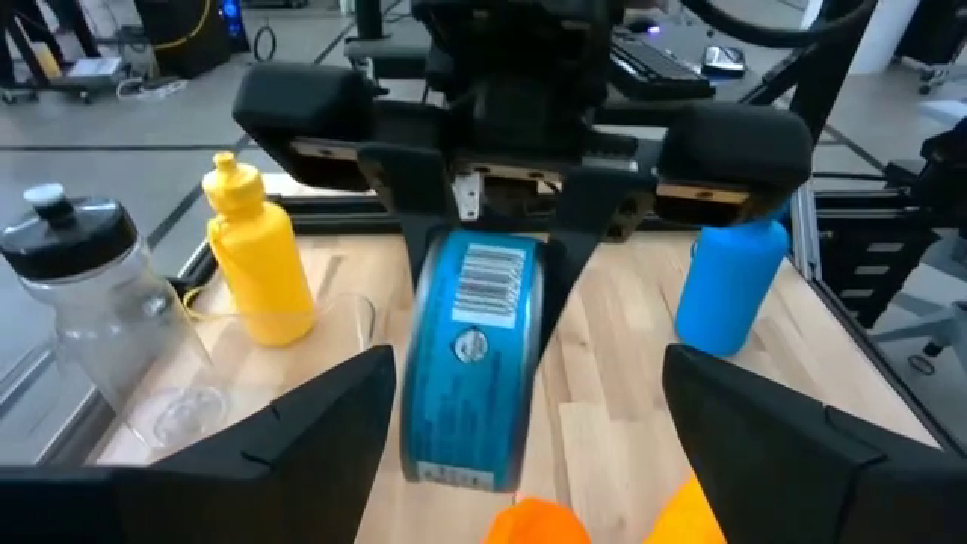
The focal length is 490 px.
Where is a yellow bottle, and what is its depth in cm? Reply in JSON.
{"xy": [250, 227], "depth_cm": 43.1}
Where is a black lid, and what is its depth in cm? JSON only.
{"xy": [71, 234], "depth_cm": 29.5}
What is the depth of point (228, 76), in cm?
393.8
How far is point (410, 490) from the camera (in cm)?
38.6
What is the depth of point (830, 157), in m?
2.740
